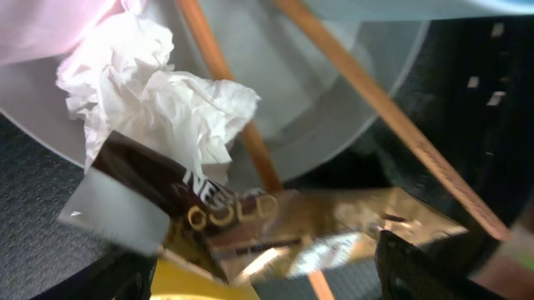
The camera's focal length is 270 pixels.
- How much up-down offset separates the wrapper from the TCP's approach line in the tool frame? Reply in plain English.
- The TCP, moving up or down in the tool frame to center on the wrapper, needs to go 1.0 cm up.
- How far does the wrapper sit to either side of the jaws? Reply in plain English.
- To line the gripper up with the wrapper, it needs to move 0.3 cm left.
